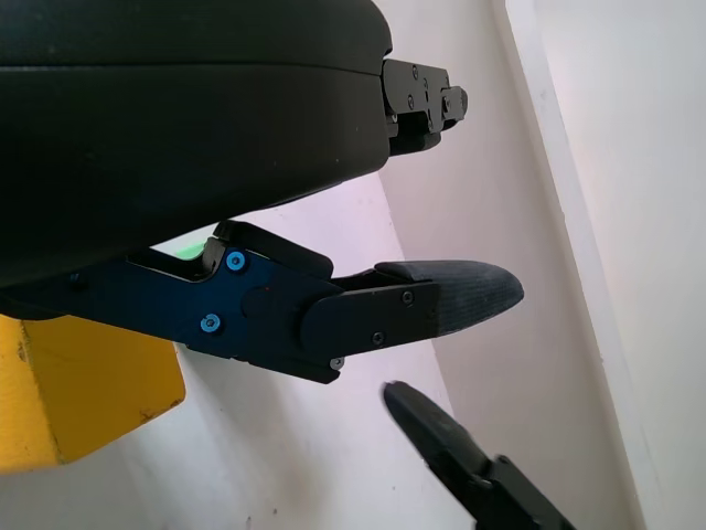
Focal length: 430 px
The depth of the spot at pixel (678, 124) is 46.1 centimetres.
Seen from the camera, the spot at pixel (89, 475) lies at a depth of 15.5 centimetres.
The spot at pixel (213, 428) sits deeper in the scene than the spot at pixel (121, 369), by 10.1 centimetres.
A straight line from the spot at pixel (89, 475) to the spot at pixel (121, 369) would be 7.4 centimetres long.
The scene depth at the spot at pixel (664, 144) is 47.1 centimetres.
The real-world distance between the spot at pixel (224, 398) and the spot at pixel (678, 124) is approximately 52.7 centimetres.
The camera sees the spot at pixel (224, 398) at a depth of 22.5 centimetres.
The photo places the spot at pixel (602, 53) at a depth of 47.3 centimetres.
